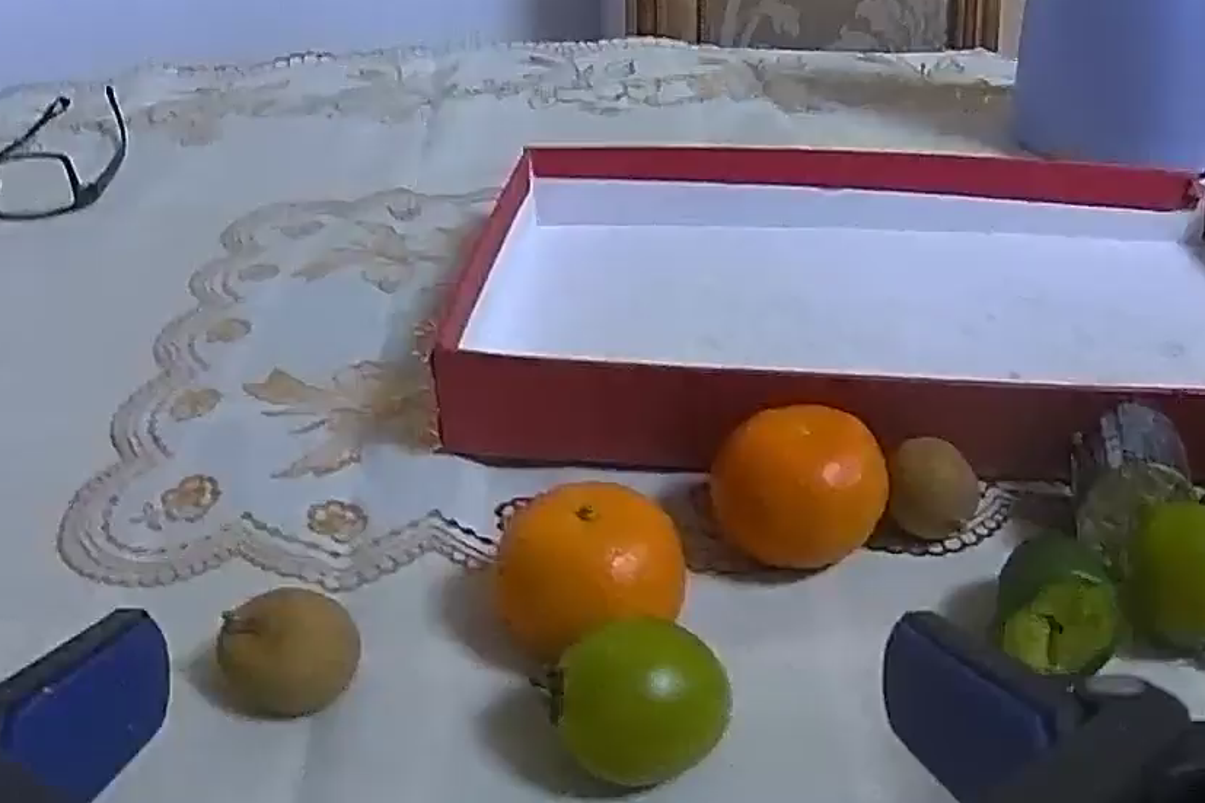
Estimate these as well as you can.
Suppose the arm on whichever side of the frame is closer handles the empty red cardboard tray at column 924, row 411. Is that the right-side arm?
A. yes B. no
A
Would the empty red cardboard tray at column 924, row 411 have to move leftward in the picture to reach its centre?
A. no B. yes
B
